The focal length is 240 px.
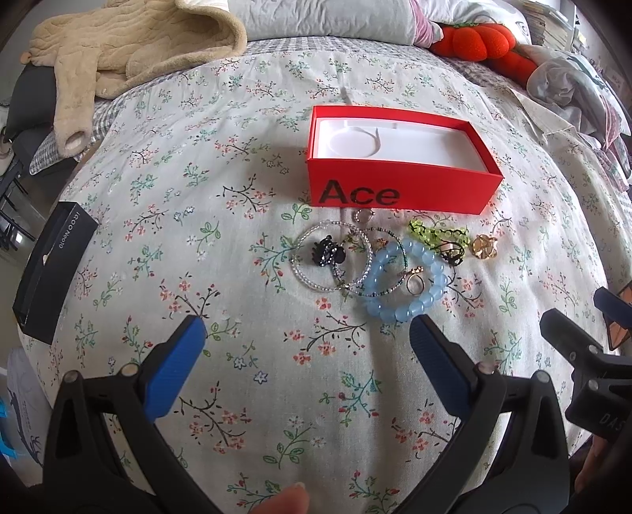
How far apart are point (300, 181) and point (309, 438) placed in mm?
230

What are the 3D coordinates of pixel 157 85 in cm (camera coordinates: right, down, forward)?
(-34.8, -38.4, 39.7)

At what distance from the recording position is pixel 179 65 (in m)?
0.396

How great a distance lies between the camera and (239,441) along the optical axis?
124 millimetres

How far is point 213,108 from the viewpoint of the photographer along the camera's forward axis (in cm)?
36.1

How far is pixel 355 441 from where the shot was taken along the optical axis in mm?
121

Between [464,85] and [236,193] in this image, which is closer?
[236,193]

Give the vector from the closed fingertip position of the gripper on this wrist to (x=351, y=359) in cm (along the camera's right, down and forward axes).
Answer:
(3.2, 4.2, 2.5)

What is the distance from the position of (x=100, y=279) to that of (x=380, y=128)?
0.339 metres

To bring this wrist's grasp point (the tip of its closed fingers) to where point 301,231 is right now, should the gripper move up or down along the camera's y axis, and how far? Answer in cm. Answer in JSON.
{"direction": "up", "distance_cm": 5.0}

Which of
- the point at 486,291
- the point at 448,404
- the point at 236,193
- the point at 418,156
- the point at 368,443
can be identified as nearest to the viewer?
the point at 448,404

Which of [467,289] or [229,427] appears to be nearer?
[229,427]

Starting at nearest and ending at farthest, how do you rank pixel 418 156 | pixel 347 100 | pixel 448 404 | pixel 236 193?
pixel 448 404 < pixel 418 156 < pixel 236 193 < pixel 347 100

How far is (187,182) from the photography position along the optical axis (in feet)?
0.833

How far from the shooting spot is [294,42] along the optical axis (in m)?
0.470

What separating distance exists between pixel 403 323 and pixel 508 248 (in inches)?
5.85

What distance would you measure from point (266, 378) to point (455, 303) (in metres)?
0.155

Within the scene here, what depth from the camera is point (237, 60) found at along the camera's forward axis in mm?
373

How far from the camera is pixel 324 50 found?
1.267 feet

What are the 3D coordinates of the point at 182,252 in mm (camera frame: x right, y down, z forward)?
(-114, 4, 205)

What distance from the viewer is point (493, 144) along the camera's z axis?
0.266m

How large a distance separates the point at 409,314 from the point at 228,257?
155 mm

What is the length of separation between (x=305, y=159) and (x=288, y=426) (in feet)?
0.837

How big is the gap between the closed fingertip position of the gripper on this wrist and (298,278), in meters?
0.063

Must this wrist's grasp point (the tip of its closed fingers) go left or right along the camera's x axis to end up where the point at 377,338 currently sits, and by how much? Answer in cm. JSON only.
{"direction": "right", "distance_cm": 5.3}

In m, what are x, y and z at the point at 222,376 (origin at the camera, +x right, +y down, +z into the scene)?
(-0.059, 0.091, 0.149)

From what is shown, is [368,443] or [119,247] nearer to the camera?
[368,443]
